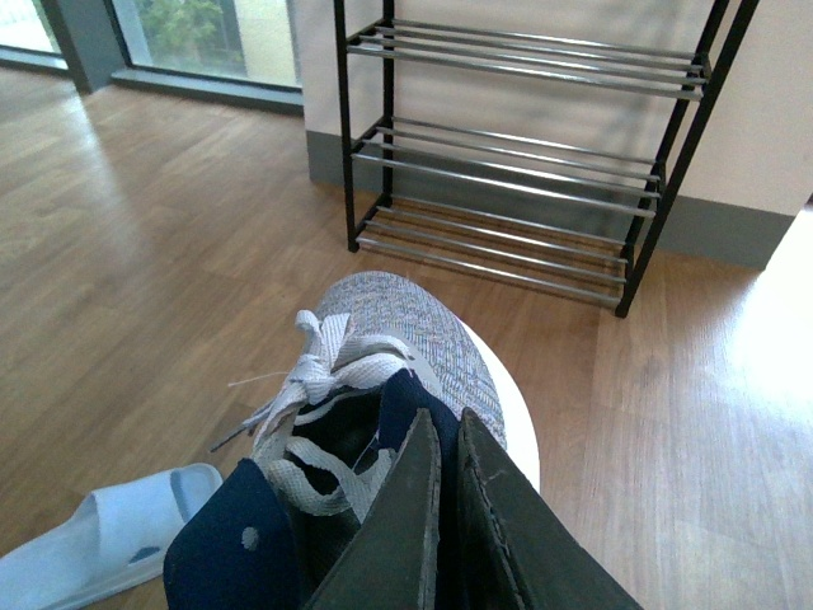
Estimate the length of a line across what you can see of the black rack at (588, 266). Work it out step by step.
True size: about 54.8 cm
Edges: (343, 158), (691, 158)
Size in pixels = 691 - 343 = 348 px
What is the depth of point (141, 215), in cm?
107.1
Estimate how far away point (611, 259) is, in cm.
94.1
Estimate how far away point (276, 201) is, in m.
1.12
